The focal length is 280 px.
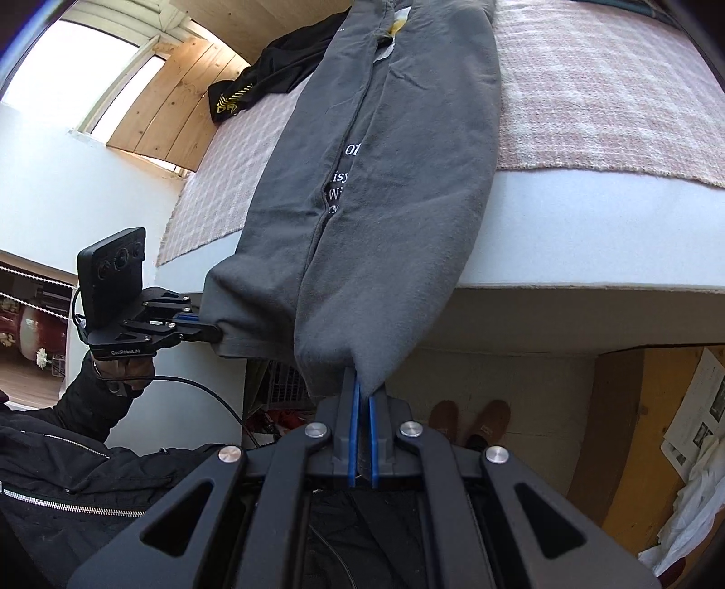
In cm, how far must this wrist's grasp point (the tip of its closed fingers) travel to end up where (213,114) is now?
84.6

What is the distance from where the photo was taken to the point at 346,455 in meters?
0.074

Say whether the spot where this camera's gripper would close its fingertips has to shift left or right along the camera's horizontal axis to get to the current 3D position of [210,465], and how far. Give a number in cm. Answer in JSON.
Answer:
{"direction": "left", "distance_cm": 4.4}

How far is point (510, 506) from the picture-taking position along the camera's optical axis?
46mm

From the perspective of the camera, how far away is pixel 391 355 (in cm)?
11.4

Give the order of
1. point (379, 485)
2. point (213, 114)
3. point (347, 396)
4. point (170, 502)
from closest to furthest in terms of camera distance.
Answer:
point (170, 502) → point (379, 485) → point (347, 396) → point (213, 114)

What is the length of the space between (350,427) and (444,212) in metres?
0.112

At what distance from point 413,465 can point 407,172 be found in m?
0.158

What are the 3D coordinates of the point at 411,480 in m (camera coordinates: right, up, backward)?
(0.014, -0.050, -0.066)

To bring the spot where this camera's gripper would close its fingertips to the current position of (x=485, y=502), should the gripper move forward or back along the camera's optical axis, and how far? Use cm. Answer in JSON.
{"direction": "back", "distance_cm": 7.3}

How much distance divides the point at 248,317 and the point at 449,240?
7.00 inches

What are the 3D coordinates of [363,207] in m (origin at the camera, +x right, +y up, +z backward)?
(0.001, 0.062, -0.173)

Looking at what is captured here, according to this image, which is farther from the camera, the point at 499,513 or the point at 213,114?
the point at 213,114

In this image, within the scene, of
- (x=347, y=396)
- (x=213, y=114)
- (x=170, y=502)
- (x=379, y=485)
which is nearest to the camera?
(x=170, y=502)

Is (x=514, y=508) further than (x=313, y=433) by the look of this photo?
No

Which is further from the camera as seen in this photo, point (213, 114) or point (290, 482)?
point (213, 114)

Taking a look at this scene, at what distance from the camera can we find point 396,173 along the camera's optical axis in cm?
16.4

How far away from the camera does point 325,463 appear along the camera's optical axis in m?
0.071

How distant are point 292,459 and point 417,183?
15.4 centimetres

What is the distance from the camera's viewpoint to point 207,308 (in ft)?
0.785

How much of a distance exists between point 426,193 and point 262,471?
0.504 feet

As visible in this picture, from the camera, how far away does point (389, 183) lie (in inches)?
6.51

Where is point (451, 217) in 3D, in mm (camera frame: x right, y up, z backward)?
(45, 44, -132)

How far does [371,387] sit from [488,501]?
0.208ft

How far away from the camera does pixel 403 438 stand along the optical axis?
0.253 ft

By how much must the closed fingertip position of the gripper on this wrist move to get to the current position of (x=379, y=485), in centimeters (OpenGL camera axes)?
(0.4, -1.6, 6.1)
